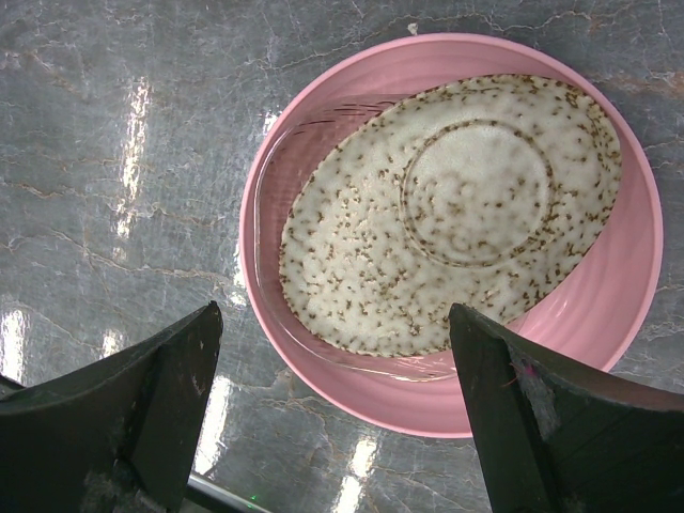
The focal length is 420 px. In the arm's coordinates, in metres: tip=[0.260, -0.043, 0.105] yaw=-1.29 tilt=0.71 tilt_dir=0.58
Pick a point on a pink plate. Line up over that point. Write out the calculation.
Pink plate: pixel (590, 317)
Spot straight below the gripper: (370, 270)
Offset right in the picture ~ 0.109 m
Offset up in the picture ~ -0.021 m
Picture right, in the arm's axes = (cos(yaw), sin(yaw)) = (cos(-1.29), sin(-1.29)) = (0.277, -0.961)
Picture up, in the arm's axes = (-sin(yaw), cos(yaw)) = (0.961, 0.277)
Move = offset right * picture right + offset up * picture up = 0.109 * (0.277, -0.961) + (-0.021) * (0.961, 0.277) = (0.010, -0.111) m
Target = tip + move = (0.260, -0.043) + (0.010, -0.111) = (0.270, -0.154) m
Distance to move = sqrt(0.010**2 + (-0.111)**2) = 0.111 m
Already lined up (within 0.02 m)? 0.111 >= 0.02, so no
